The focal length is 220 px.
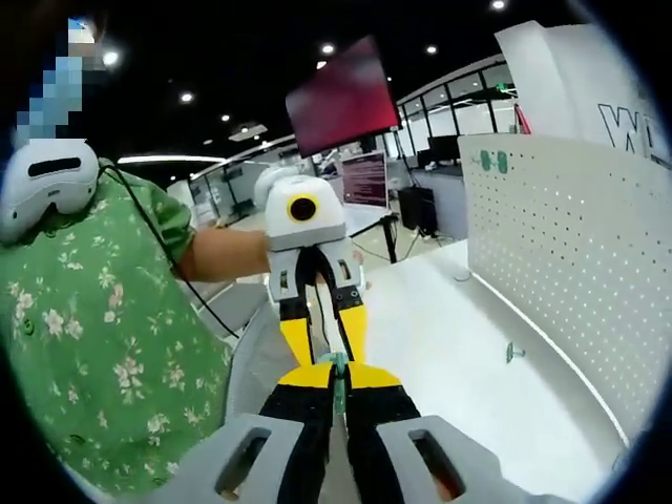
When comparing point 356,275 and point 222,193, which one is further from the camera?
point 222,193

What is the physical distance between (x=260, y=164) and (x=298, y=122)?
4.774 meters

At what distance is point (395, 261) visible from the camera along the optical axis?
3.620 ft

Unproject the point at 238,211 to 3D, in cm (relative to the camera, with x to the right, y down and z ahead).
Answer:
(-270.2, -129.2, 541.1)

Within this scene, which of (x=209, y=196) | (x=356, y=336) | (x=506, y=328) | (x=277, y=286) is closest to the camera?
(x=356, y=336)

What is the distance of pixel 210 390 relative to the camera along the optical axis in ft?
0.627

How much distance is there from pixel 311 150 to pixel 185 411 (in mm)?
1014

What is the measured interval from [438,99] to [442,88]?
309 mm

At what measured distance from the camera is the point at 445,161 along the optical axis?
96.47 inches

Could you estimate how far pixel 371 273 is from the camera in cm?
71.0

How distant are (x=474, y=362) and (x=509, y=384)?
0.089m

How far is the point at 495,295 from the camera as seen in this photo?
44.8 cm

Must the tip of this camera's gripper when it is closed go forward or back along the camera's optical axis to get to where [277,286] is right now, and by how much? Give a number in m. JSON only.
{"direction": "forward", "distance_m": 0.062}

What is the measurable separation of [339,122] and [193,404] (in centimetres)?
87.5

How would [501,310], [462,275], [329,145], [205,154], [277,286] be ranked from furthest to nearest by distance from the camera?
[205,154] → [329,145] → [462,275] → [501,310] → [277,286]

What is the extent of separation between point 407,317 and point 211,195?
6250mm

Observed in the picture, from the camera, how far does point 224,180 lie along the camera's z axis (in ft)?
16.550

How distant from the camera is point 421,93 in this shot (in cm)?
380.2

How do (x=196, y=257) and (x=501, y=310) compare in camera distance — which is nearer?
(x=196, y=257)

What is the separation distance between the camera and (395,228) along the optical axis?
307.6 centimetres

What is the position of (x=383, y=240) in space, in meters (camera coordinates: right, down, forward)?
(0.570, -0.245, 2.845)

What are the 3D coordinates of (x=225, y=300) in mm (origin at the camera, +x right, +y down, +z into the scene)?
(-744, 266, 1288)

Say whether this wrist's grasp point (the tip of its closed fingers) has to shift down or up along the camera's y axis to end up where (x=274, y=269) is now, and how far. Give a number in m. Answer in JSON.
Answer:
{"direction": "up", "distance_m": 0.046}

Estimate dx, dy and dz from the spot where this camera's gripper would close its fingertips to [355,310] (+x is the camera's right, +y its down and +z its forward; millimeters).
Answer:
(1, -17, 39)

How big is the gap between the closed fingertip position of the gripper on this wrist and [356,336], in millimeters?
24

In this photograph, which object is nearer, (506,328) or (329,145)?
(506,328)

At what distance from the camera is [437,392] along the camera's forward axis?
11.88 inches
